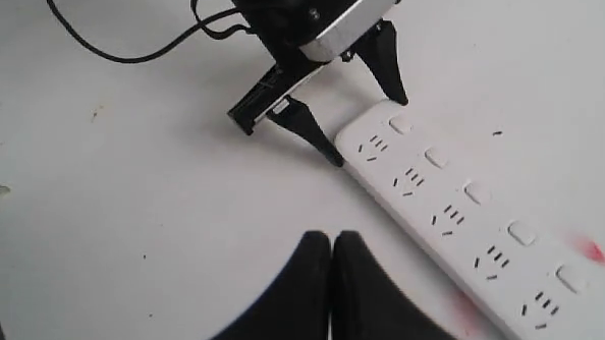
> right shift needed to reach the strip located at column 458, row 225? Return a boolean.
True
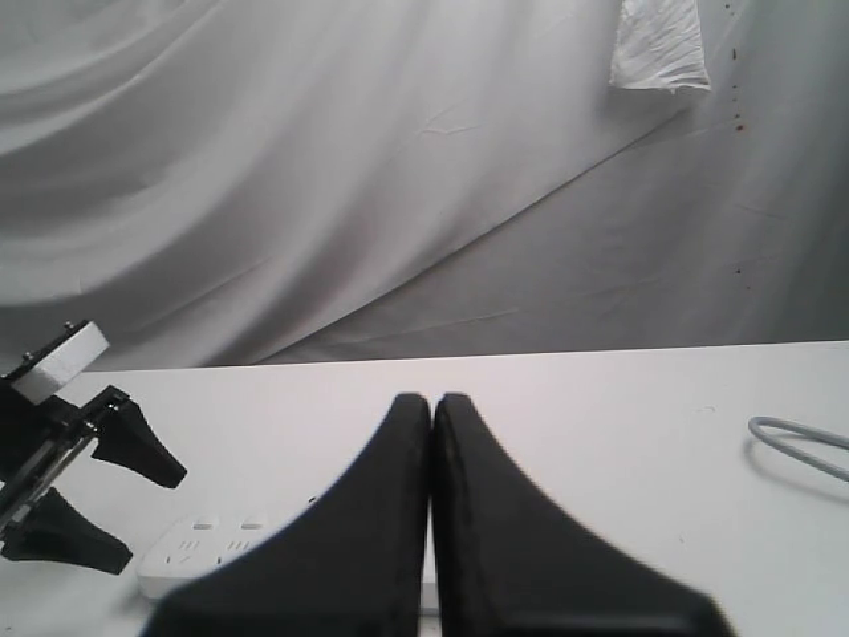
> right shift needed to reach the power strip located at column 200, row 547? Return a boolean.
False
